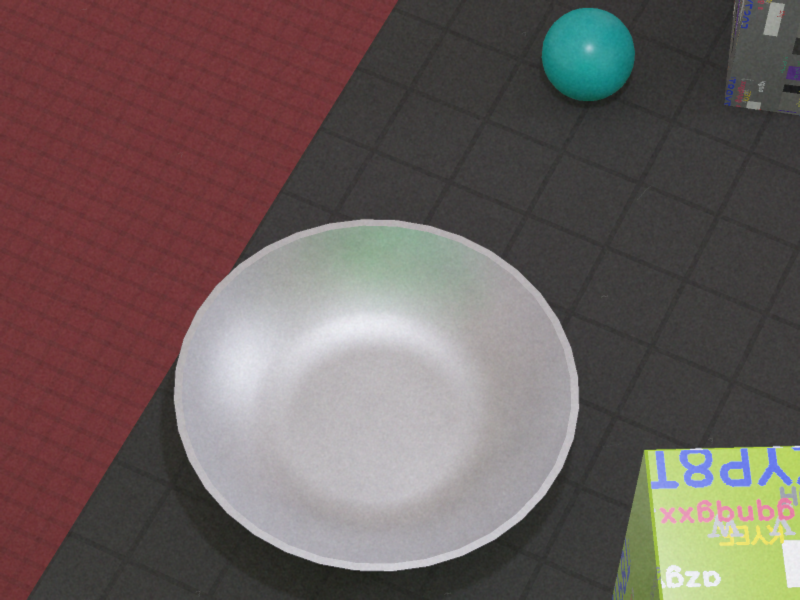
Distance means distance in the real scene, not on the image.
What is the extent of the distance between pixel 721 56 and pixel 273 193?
976 millimetres

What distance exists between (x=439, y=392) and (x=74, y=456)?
3.129 feet

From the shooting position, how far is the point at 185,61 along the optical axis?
219.6 centimetres

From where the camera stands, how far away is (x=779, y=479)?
72.7 centimetres

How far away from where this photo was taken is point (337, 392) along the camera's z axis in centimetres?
108.6

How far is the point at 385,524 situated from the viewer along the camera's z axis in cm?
105.5

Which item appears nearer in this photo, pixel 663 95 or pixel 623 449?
pixel 623 449

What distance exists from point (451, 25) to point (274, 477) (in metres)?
0.240

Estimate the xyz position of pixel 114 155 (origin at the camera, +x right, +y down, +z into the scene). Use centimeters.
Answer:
(-22.7, -11.5, 214.6)

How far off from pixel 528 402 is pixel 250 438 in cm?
11.1

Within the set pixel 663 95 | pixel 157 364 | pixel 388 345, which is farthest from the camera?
pixel 157 364

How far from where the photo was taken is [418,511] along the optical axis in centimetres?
105.9

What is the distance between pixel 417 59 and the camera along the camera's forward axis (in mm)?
1180

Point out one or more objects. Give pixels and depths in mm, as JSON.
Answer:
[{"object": "ball", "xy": [588, 54], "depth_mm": 1139}]

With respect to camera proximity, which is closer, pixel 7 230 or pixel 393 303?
pixel 393 303

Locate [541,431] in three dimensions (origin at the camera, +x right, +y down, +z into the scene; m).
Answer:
(0.056, 0.052, 1.061)

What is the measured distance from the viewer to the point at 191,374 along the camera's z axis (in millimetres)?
1059

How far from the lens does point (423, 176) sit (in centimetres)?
114.8
